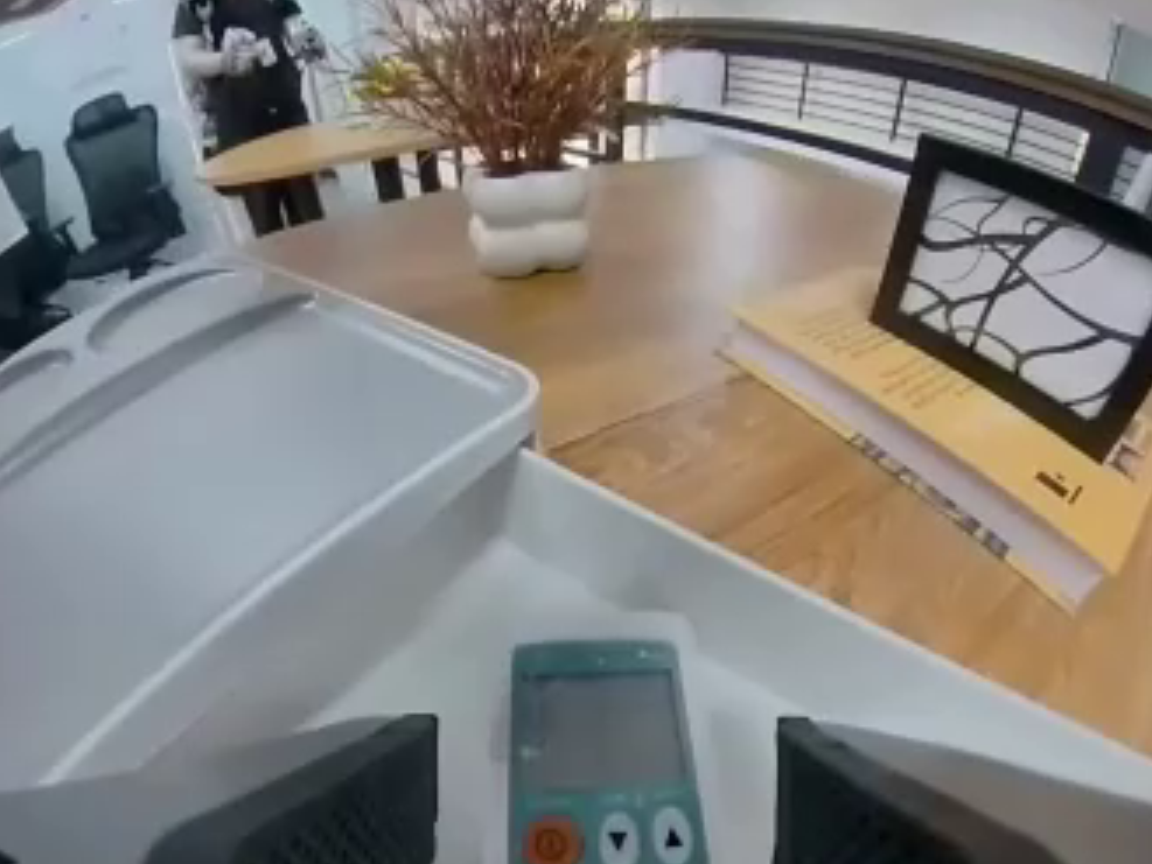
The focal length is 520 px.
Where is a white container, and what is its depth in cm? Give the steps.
Pixel: (523, 225)
Endpoints: (470, 222), (586, 222)
Span in pixels = 586 − 470 = 116 px
True span ≈ 8.8 cm
Distance from the camera = focal length × true span / span in pixels = 520 × 8.8 / 116 = 39.4 cm
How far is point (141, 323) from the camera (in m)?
0.198
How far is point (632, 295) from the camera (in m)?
0.379
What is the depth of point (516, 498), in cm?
16.0
